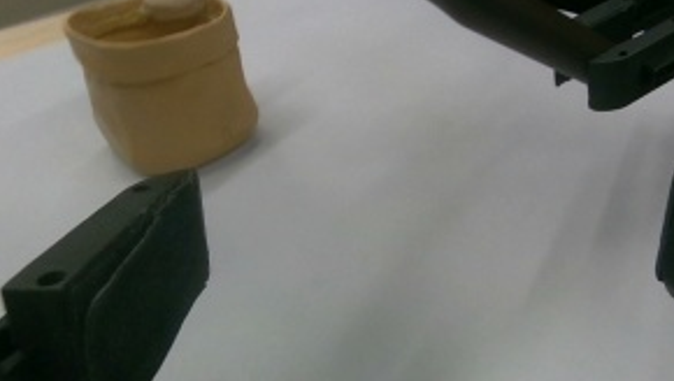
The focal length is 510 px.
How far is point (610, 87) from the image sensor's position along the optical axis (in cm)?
17.3

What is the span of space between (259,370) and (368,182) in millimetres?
118

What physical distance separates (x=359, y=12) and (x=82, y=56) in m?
0.28

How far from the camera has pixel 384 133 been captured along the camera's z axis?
311 millimetres

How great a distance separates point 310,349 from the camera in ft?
0.66

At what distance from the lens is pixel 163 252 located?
82 mm

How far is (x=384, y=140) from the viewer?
1.007ft

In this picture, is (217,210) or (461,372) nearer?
(461,372)

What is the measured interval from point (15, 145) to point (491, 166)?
271 mm

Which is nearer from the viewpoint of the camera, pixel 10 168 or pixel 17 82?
pixel 10 168

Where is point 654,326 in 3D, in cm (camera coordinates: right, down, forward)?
(13.6, 5.8, 20.9)

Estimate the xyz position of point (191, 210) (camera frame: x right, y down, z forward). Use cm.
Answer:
(-2.5, 0.3, 9.1)

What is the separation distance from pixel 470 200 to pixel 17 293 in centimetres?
23.2

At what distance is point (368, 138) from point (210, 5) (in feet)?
0.38

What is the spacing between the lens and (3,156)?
288 millimetres

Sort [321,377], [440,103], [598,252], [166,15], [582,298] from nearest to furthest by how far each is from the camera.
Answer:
[321,377]
[582,298]
[598,252]
[166,15]
[440,103]

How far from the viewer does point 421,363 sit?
0.20 metres

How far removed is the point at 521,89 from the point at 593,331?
202 millimetres

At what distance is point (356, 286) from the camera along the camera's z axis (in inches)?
8.83

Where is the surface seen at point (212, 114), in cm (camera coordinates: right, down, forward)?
(-6.4, -4.0, 26.5)

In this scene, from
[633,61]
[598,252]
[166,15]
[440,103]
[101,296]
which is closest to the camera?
[101,296]

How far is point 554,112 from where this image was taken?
0.33m

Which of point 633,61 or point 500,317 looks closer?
point 633,61
